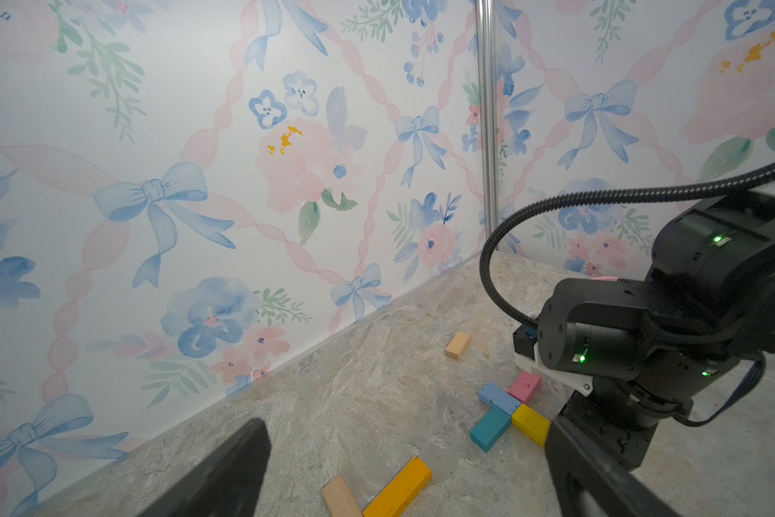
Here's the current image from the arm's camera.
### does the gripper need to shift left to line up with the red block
no

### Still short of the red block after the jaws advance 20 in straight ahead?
no

